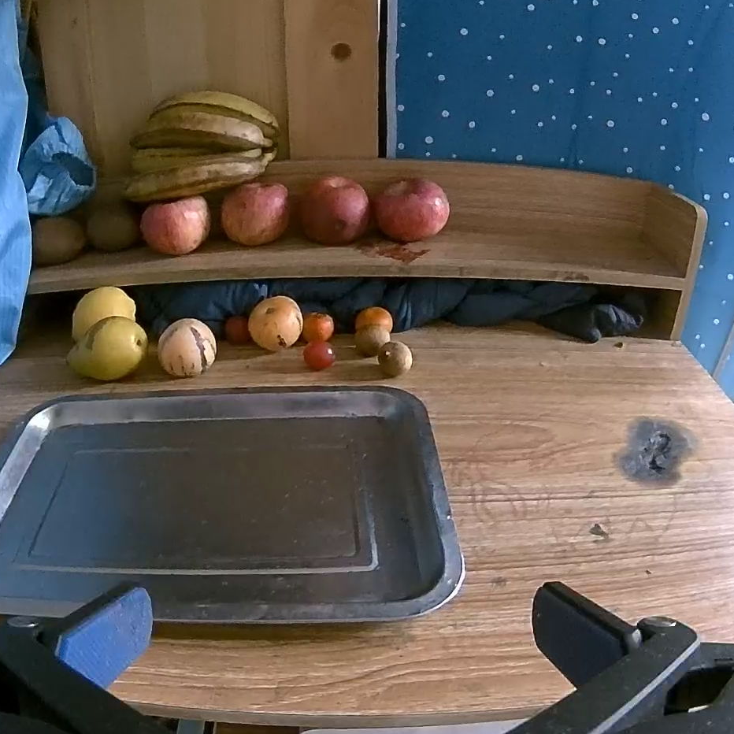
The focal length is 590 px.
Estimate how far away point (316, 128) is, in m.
0.512
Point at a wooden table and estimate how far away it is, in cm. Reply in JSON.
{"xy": [571, 518], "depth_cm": 33.8}
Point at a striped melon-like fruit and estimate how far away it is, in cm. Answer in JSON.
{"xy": [187, 347], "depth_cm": 44.6}
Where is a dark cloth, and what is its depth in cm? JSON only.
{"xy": [413, 296], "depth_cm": 50.5}
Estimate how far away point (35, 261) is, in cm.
50.4
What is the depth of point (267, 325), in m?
0.471
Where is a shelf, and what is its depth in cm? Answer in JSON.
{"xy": [532, 235], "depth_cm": 54.0}
